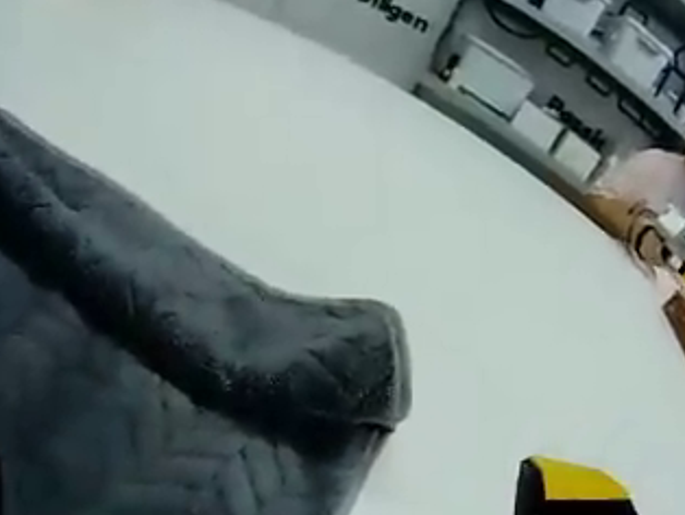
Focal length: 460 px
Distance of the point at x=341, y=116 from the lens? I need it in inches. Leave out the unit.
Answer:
26
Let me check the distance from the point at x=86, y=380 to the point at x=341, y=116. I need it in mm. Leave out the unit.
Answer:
557
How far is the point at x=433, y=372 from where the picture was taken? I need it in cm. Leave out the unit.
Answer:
30
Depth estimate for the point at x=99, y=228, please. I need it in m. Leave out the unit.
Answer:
0.23
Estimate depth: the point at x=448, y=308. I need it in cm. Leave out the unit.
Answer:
37
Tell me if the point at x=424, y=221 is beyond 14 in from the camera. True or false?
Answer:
True
